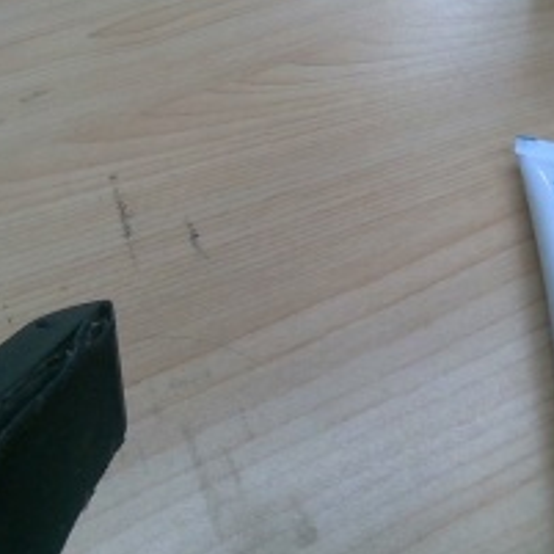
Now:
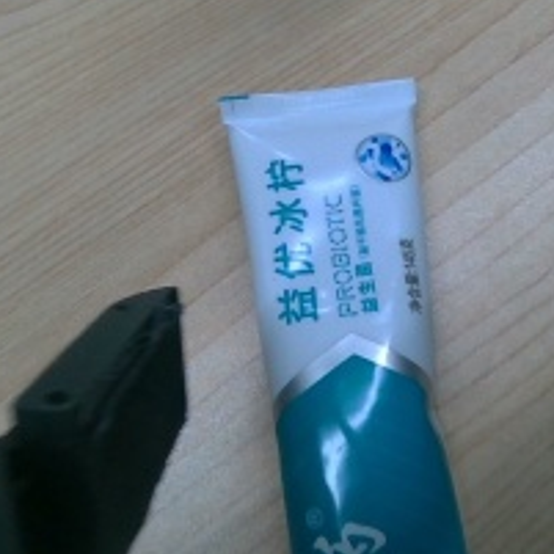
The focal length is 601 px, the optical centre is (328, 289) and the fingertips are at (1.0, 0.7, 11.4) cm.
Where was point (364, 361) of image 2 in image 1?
out of view
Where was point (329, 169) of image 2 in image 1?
out of view
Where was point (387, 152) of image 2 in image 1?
out of view
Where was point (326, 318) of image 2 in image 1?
out of view
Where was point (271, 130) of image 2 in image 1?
[553, 162]
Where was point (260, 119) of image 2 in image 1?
[544, 154]
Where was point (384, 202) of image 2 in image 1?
out of view
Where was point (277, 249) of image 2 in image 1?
out of view
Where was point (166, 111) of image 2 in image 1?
[460, 143]
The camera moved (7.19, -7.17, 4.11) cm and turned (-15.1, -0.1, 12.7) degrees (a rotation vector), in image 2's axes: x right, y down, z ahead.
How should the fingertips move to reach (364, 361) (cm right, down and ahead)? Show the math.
Match in image 1: out of view, so can't triangulate
Depth ≈ 11.7 cm
Right of the camera = (x - centre x) · depth / focal length = (364 - 328) · 11.7 / 601 = 0.7 cm
Down from the camera = (y - centre y) · depth / focal length = (361 - 289) · 11.7 / 601 = 1.4 cm
From the fingertips = (right, down, depth) - fingertips = (0.7, 1.4, 11.7) - (1.0, 0.7, 11.4) = (-0.3, 0.7, 0.3) cm
Between the fingers? yes
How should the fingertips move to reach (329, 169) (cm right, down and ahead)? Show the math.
Match in image 1: out of view, so can't triangulate
Depth ≈ 13.3 cm
Right of the camera = (x - centre x) · depth / focal length = (329 - 328) · 13.3 / 601 = 0.0 cm
Down from the camera = (y - centre y) · depth / focal length = (169 - 289) · 13.3 / 601 = -2.7 cm
From the fingertips = (right, down, depth) - fingertips = (0.0, -2.7, 13.3) - (1.0, 0.7, 11.4) = (-1.0, -3.4, 1.9) cm
Between the fingers? no
